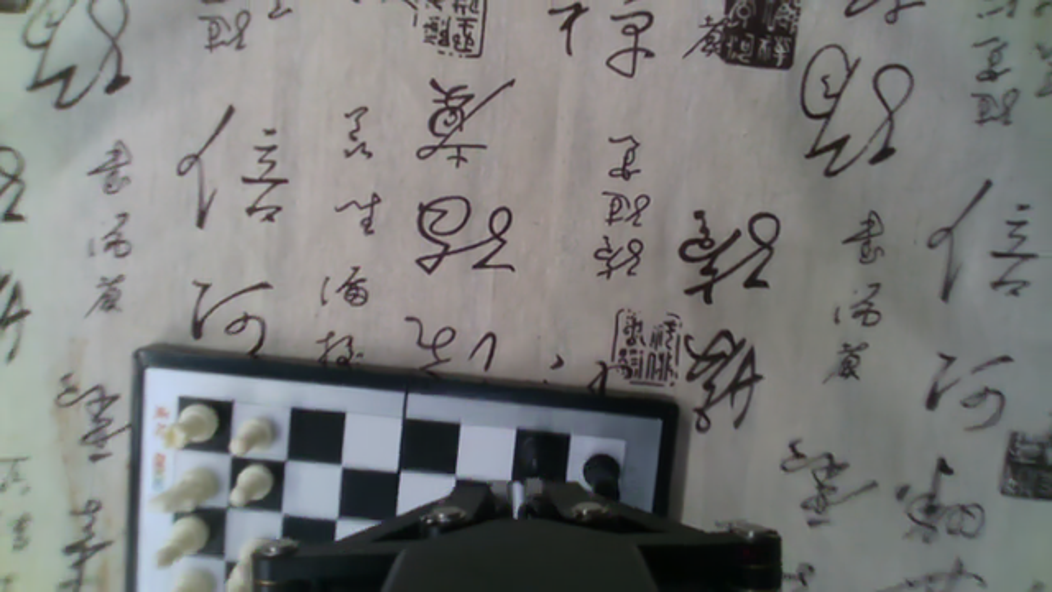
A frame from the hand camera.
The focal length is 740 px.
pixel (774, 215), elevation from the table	0.0 centimeters.
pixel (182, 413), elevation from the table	1.7 centimeters.
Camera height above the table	30.5 centimeters.
